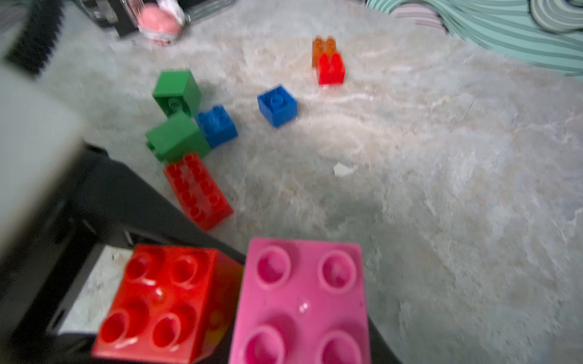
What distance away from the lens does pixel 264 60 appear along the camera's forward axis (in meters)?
0.288

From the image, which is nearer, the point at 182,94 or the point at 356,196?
the point at 356,196

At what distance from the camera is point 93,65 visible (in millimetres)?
269

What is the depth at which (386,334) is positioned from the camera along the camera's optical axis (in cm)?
14.5

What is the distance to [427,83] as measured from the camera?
0.280 meters

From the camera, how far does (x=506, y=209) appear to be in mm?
196

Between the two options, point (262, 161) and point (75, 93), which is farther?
point (75, 93)

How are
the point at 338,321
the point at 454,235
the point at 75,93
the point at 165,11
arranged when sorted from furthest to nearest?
1. the point at 165,11
2. the point at 75,93
3. the point at 454,235
4. the point at 338,321

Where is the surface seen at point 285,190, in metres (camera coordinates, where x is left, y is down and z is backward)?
(0.011, 0.010, -0.195)

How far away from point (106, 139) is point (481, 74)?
0.487m

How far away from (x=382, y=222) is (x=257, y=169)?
12.5 cm

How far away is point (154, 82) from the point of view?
0.845ft

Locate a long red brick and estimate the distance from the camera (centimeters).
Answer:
[198, 192], 17.8 centimeters

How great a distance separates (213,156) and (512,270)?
282mm

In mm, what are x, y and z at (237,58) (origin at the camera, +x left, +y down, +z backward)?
(84, -158, -287)

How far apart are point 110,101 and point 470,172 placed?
410mm

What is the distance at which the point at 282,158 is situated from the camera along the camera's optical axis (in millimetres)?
211

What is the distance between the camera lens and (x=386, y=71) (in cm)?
28.8
